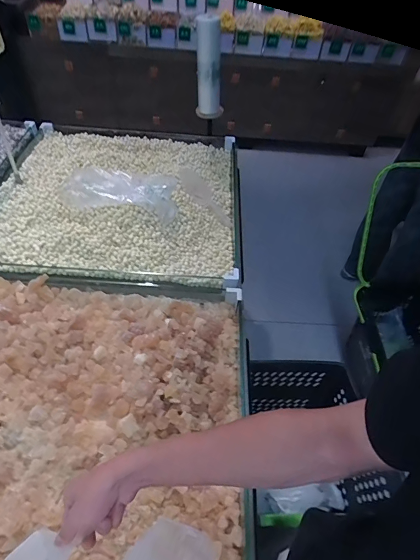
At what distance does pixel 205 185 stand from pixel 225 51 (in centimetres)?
141.5

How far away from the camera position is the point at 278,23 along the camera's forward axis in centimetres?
213.2

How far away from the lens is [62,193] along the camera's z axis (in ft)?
3.58

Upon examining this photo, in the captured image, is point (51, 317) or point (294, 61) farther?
point (294, 61)

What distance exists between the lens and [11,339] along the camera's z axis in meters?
0.78

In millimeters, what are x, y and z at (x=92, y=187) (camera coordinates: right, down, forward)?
(-352, -277, 1090)

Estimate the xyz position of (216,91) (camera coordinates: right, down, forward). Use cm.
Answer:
(2.4, -66.5, 128.6)

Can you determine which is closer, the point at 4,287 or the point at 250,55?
the point at 4,287

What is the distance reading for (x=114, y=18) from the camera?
2188mm

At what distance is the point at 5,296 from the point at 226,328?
1.769 ft

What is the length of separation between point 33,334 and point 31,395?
164 mm

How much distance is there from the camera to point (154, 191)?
1039mm

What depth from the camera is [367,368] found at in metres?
1.62

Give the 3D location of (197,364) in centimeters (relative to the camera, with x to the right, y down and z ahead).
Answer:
(-2.9, 19.0, 81.7)

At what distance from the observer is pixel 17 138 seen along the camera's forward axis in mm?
1328

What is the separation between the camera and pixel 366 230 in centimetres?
145.0

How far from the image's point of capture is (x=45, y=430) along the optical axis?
654mm

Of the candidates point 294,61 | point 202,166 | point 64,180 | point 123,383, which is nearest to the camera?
point 123,383

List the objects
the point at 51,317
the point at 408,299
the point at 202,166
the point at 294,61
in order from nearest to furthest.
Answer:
1. the point at 51,317
2. the point at 202,166
3. the point at 408,299
4. the point at 294,61

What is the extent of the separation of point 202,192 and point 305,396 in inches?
31.66

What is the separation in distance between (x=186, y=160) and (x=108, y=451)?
1.02 meters

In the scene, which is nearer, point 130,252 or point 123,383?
point 123,383

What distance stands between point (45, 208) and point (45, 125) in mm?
527
